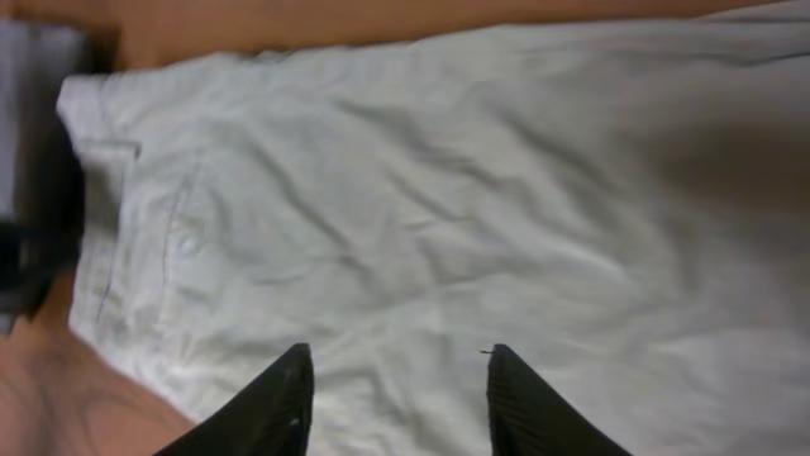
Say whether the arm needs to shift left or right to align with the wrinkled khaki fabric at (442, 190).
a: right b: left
a
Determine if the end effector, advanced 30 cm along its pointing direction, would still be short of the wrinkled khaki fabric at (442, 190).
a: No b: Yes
a
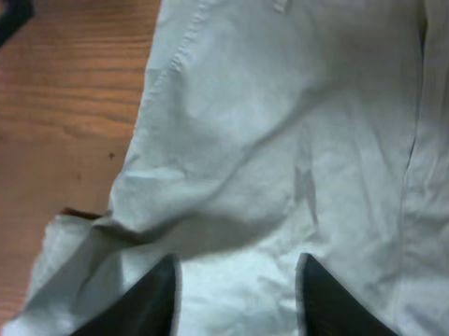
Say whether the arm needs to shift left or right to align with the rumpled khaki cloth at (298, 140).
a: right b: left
a
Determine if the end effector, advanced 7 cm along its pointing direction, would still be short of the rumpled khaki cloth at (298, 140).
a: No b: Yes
b
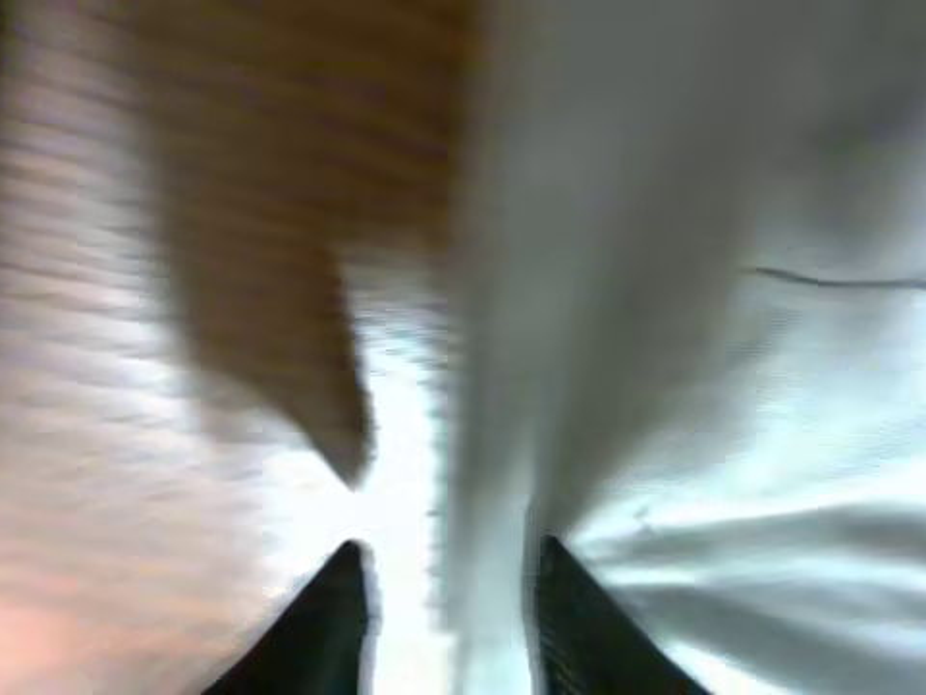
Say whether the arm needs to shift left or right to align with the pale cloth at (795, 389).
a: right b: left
a
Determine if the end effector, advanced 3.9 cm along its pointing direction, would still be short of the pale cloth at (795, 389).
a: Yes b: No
b
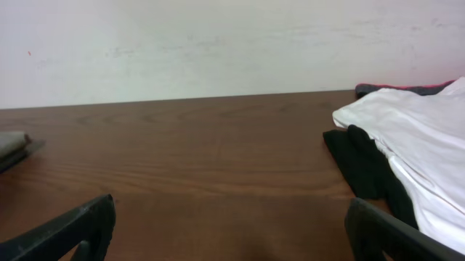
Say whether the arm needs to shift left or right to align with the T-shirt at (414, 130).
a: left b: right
b
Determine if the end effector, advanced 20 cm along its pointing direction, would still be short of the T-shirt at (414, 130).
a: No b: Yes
b
